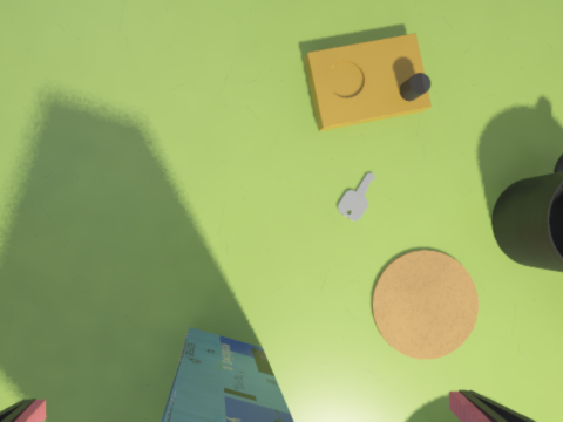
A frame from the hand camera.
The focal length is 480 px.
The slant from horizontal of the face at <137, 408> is 0 deg.
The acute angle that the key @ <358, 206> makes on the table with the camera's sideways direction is 57 deg.
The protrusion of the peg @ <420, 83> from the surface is 2.1 centimeters.
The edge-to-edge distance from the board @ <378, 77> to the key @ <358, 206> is 4.3 centimeters.
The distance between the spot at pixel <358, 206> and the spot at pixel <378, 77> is 10.6 centimeters.
